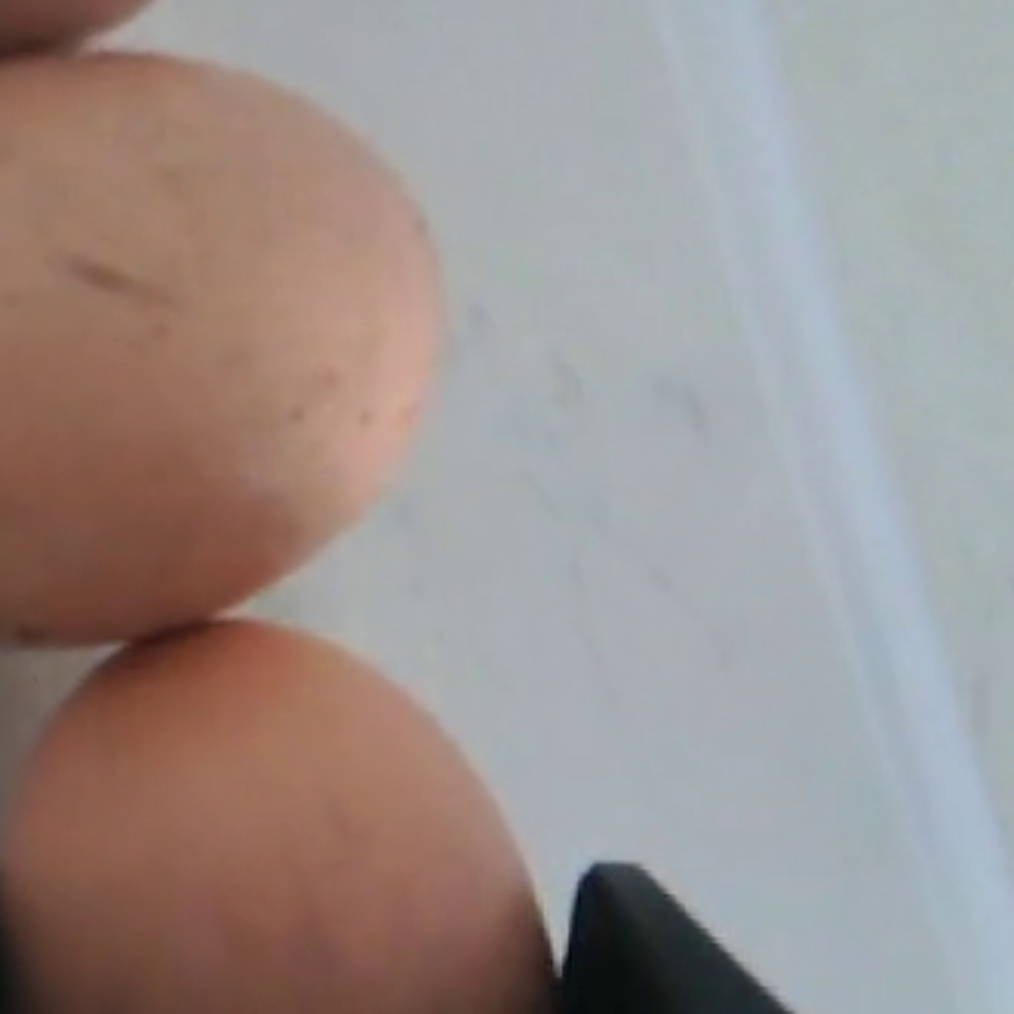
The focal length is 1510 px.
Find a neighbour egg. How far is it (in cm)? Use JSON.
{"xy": [66, 345], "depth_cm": 9.1}
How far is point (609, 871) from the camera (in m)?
0.117
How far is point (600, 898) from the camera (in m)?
0.110
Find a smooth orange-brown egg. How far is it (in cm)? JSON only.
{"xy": [271, 1006], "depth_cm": 9.2}
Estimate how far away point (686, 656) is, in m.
0.186
